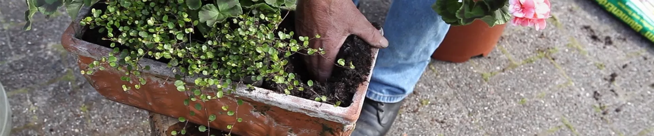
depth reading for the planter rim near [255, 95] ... 1.0 m.
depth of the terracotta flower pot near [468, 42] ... 1.7 m.
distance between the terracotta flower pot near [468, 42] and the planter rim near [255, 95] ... 0.8 m.
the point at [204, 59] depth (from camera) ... 1.1 m.
